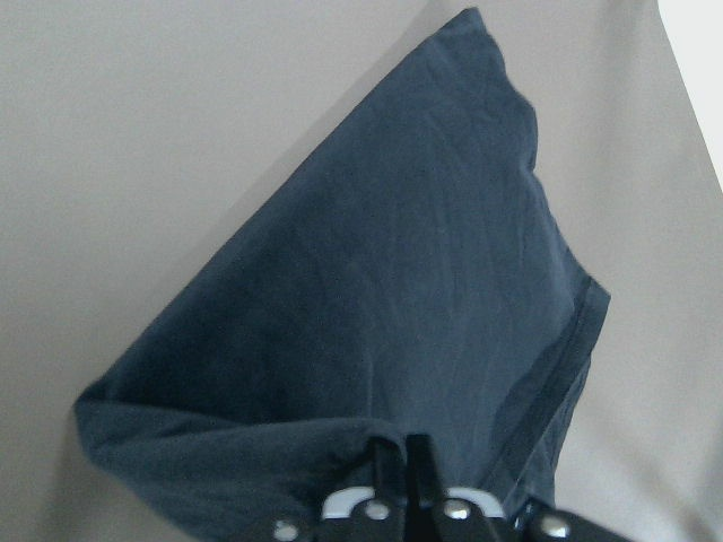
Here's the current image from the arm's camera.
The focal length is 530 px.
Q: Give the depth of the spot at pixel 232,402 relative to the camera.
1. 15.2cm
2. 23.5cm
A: 2. 23.5cm
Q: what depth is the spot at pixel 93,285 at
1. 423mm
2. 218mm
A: 2. 218mm
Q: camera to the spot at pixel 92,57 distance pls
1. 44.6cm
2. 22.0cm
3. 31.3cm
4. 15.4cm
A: 2. 22.0cm
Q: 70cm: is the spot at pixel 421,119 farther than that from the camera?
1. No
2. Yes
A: 1. No
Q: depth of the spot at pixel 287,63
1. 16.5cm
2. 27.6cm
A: 2. 27.6cm
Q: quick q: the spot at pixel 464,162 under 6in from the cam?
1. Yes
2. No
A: 2. No
